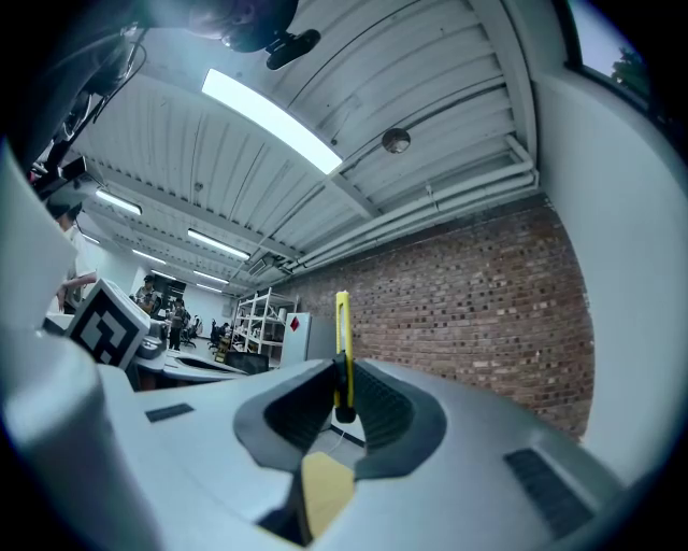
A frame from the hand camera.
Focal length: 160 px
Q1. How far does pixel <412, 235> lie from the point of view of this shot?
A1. It's about 179.8 centimeters away.

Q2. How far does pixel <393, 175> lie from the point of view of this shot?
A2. It's about 147.7 centimeters away.

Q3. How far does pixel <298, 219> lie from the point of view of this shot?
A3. It's about 224.6 centimeters away.

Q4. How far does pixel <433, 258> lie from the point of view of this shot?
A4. It's about 153.8 centimeters away.

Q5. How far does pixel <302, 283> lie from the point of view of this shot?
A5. It's about 318.3 centimeters away.

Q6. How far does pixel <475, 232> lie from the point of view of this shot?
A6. It's about 128.9 centimeters away.

